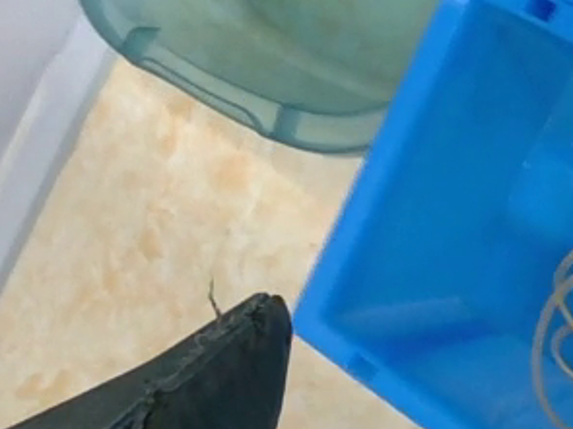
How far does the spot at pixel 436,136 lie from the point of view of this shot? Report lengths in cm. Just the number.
31.1
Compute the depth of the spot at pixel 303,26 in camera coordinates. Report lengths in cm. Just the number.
46.8
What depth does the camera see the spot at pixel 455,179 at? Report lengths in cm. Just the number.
34.0
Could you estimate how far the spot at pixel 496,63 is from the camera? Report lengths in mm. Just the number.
314
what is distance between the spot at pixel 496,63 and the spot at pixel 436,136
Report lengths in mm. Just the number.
38
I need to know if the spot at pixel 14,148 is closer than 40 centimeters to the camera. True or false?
false
